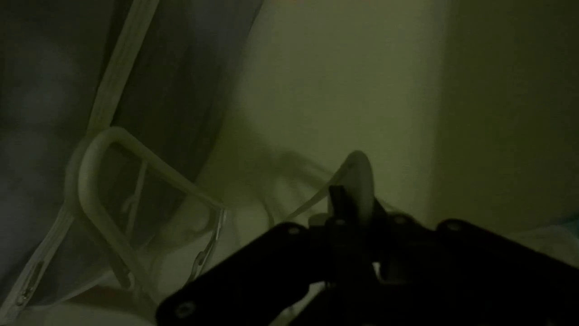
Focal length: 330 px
**Question:** please estimate depth for the spot at pixel <395, 49>
In cm, please. Round it.
**Answer:** 59 cm.

**Question:** distance camera the spot at pixel <397, 31>
In cm, please. Round it.
**Answer:** 60 cm.

**Question:** How far away does the spot at pixel <80, 176> sit from the point where this was shot, in cm? Round it.
**Answer:** 14 cm.

**Question:** Where along the depth axis is the spot at pixel <277, 184>, counting from the camera, in cm? Round it.
**Answer:** 57 cm.

**Question:** Can you tell how far the spot at pixel <431, 202> is from the camera, in cm? Round it.
**Answer:** 55 cm.

